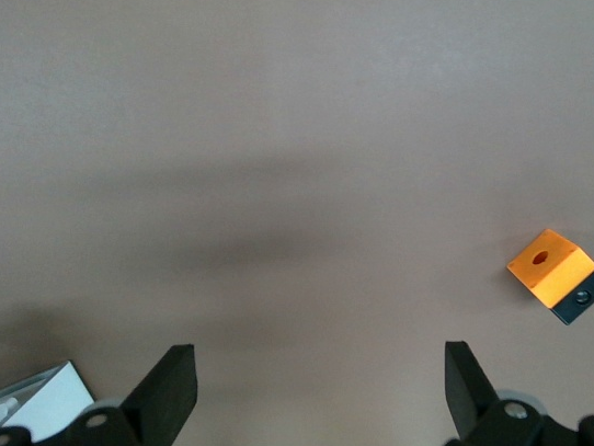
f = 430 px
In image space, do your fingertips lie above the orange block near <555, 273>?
No.
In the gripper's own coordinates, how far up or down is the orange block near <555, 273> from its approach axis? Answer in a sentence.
Move 6.2 cm down.
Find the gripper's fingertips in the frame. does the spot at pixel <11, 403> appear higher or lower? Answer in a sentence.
The spot at pixel <11, 403> is lower in the frame.
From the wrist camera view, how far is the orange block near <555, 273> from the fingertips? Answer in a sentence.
The orange block near <555, 273> is 39.0 cm away.
